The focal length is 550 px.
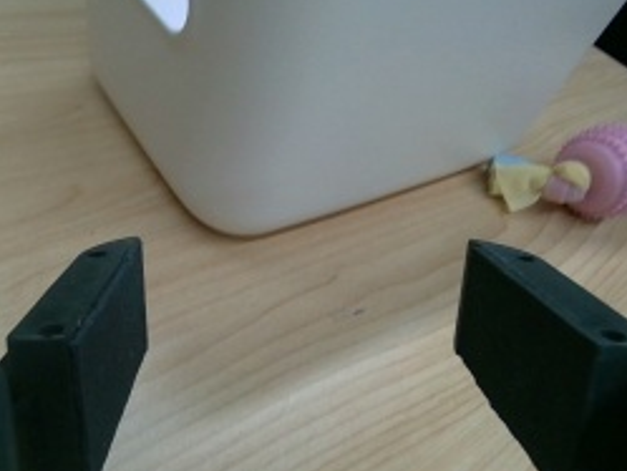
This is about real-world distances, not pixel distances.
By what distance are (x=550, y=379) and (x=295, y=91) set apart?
145 mm

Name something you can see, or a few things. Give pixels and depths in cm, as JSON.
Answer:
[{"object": "white bin", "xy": [371, 59], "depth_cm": 20.0}, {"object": "pink ball toy", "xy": [613, 170], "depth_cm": 33.1}]

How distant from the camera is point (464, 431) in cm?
23.2

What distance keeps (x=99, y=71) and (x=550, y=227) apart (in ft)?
0.920

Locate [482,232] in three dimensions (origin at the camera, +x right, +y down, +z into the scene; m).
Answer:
(0.095, -0.001, 0.326)

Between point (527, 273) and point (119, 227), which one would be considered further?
point (119, 227)

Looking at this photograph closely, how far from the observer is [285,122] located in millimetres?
209

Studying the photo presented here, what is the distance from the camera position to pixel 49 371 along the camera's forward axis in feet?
0.209

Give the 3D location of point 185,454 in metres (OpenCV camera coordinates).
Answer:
(-0.045, 0.077, 0.186)

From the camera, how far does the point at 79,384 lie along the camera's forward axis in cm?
6.5

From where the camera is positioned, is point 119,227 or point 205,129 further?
point 119,227

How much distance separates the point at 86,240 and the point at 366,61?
139 millimetres

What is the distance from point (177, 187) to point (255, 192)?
4.1 centimetres

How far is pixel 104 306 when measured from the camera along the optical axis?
7.5cm

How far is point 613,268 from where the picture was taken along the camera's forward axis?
1.126ft

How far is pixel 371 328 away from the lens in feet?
0.827

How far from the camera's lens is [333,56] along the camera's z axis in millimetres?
191
